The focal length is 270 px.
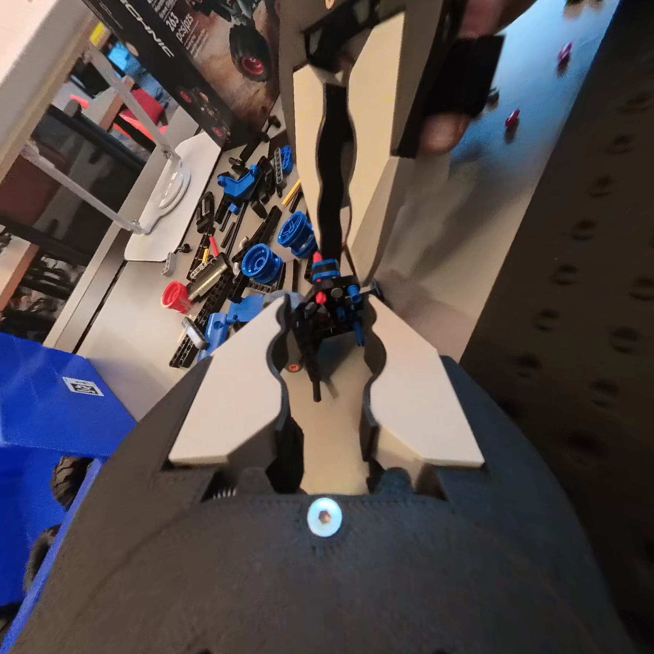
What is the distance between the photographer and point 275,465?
0.173 m

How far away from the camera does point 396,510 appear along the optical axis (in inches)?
1.97

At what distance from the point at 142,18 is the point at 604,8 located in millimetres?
351

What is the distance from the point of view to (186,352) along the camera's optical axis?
263mm

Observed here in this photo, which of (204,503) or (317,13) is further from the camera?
(317,13)

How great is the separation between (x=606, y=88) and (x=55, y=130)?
1.495 metres

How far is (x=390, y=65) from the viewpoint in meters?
0.098

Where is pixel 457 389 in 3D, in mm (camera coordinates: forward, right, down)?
(80, 38, 18)

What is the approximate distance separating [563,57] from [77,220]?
1539 mm

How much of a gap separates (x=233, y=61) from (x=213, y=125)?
0.228 feet

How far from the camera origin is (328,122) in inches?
5.09

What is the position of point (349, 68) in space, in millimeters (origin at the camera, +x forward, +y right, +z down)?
(132, 11, -125)

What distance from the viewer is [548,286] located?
0.389ft

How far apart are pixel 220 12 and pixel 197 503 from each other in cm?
42.4

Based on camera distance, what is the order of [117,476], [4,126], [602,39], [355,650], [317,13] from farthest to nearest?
[4,126], [602,39], [317,13], [117,476], [355,650]

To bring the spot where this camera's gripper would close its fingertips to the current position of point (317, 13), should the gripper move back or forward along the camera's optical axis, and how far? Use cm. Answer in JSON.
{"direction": "back", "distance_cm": 3.9}

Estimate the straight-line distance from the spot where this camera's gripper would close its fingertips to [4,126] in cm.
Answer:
34.6

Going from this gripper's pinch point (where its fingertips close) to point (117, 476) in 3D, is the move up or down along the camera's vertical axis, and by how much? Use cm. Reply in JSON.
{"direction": "down", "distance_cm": 4.8}

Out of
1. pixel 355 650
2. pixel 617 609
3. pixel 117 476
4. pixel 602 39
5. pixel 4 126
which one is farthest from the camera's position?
pixel 4 126

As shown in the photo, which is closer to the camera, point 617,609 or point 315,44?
point 617,609

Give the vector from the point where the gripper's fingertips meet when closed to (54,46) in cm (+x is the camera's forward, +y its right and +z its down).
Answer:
(11.3, -26.4, -25.6)

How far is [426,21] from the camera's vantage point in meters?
0.086

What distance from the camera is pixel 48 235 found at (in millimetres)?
1083

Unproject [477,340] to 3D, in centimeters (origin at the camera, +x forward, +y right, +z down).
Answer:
(13.2, 7.2, 0.6)

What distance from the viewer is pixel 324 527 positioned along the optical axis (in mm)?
53

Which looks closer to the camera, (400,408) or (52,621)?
(52,621)

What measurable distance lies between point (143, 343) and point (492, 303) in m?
0.353
